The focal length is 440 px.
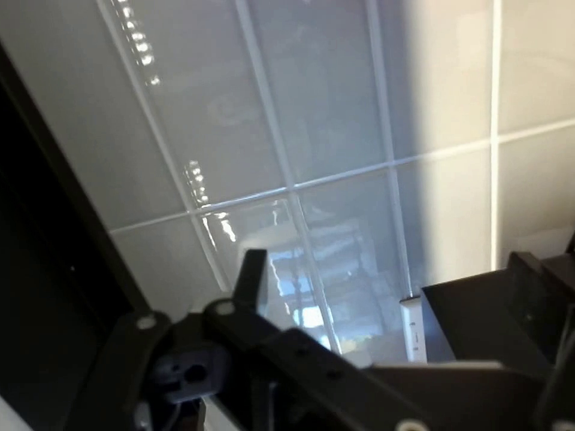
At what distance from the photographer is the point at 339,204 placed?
462mm

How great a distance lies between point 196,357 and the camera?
11.3 centimetres

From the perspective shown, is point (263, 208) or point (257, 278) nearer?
point (257, 278)

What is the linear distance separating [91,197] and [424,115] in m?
0.33

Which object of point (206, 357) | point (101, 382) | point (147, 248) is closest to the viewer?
point (101, 382)

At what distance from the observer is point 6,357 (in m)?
0.39

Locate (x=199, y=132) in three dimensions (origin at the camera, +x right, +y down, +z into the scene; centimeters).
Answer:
(-8.1, -7.7, 40.8)

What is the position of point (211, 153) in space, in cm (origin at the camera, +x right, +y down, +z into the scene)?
(-7.2, -5.9, 42.0)

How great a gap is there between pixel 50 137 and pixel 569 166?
51.1cm

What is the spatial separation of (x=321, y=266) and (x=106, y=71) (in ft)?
0.96

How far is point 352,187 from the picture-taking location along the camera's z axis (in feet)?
1.48

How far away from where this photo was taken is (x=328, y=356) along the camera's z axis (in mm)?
89

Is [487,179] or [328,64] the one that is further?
[487,179]

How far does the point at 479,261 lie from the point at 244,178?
30.0 cm

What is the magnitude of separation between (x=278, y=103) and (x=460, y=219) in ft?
0.80

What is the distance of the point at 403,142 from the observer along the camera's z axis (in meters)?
0.43

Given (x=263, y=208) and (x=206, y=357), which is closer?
(x=206, y=357)

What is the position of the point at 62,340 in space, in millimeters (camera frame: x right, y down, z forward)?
(-225, 126, 448)

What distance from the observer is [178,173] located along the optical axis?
1.402 feet

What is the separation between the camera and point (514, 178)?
0.46 meters

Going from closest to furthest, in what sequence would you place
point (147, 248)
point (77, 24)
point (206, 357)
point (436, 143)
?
point (206, 357), point (77, 24), point (436, 143), point (147, 248)

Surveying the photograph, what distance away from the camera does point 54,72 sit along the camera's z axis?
0.37m

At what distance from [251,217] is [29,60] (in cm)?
23.5
